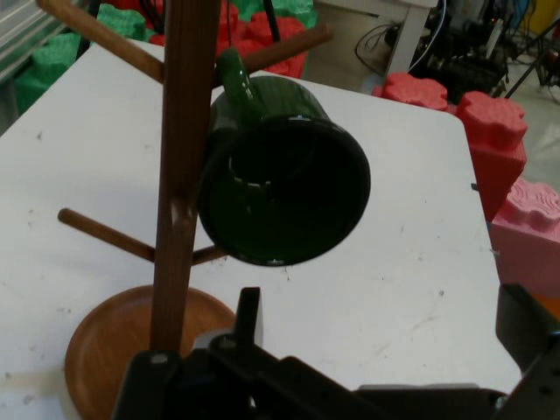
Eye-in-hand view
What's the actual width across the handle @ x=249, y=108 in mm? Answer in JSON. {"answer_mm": 13}
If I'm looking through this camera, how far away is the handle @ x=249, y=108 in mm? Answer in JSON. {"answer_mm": 257}
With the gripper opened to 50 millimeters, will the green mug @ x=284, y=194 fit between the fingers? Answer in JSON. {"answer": false}
